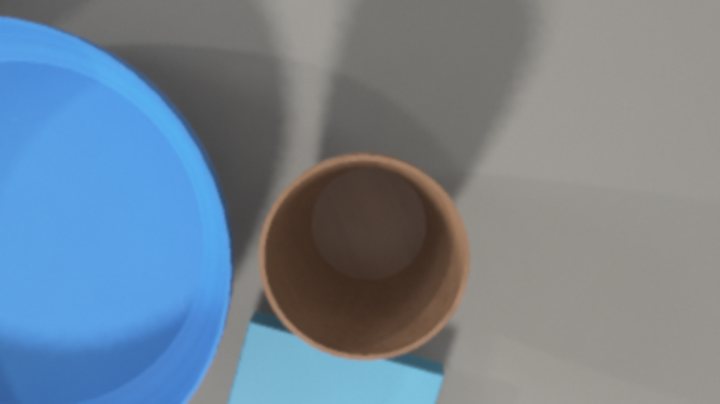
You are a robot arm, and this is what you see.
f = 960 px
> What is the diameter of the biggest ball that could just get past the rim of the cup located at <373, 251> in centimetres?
5.4
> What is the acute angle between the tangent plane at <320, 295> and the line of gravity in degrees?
13
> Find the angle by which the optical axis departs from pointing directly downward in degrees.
11
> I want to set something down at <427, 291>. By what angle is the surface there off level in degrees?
78
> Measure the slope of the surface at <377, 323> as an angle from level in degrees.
80
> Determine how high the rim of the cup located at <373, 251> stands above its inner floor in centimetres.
4.6
